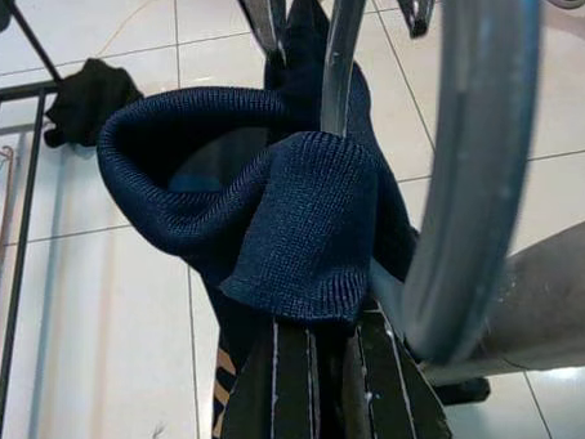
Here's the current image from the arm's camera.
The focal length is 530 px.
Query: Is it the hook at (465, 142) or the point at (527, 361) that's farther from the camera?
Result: The point at (527, 361).
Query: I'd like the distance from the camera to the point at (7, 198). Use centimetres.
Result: 114.5 cm.
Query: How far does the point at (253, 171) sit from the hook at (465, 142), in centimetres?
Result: 4.9 cm.
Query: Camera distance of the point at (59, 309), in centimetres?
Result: 101.6 cm.
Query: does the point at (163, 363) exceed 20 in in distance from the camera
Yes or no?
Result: Yes.
